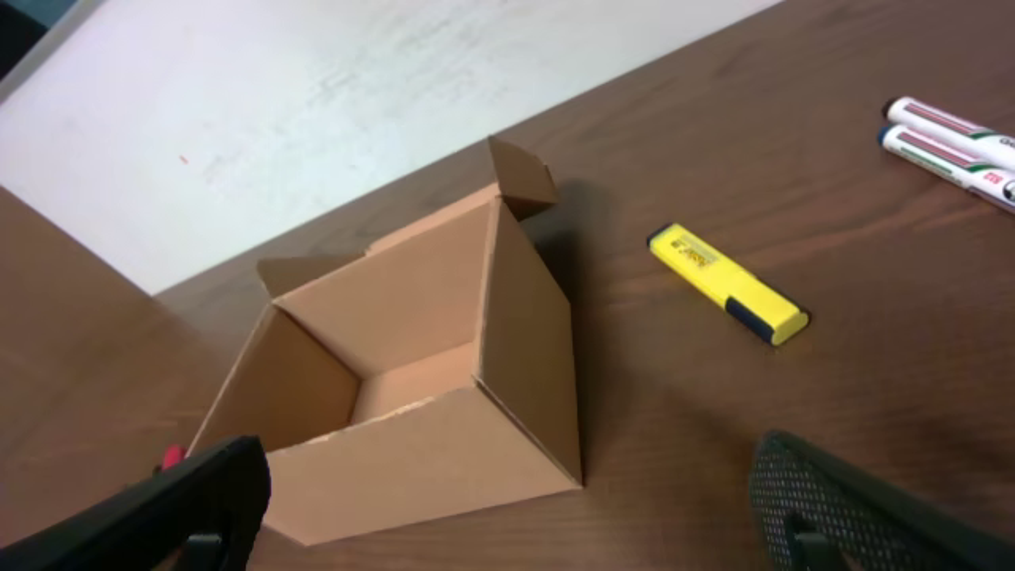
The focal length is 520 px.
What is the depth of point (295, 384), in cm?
35.9
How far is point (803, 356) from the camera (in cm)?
24.5
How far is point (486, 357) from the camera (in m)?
0.211
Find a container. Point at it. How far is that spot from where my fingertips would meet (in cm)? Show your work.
Where the fingertips would meet: at (501, 472), depth ≈ 9.5 cm
Container: at (532, 357), depth ≈ 25.7 cm
Forward = object depth - fingertip depth = 25.7 - 9.5 = 16.2 cm
Right of the fingertips ≈ 1.5 cm
Down from the fingertips ≈ 0.2 cm
Straight-line distance = √(forward² + right² + down²) = √(16.2² + 1.5² + 0.2²) = 16.3 cm
